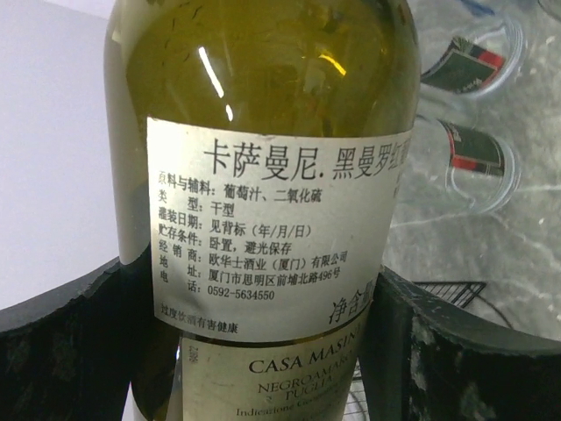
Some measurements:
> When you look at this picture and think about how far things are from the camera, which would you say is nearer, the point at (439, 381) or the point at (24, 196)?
The point at (439, 381) is closer.
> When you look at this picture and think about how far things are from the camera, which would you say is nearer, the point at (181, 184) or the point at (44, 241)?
The point at (181, 184) is closer.
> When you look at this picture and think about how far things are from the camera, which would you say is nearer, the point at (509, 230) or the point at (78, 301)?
The point at (78, 301) is closer.
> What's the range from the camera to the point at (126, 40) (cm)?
The point at (126, 40) sits about 6.9 centimetres away.
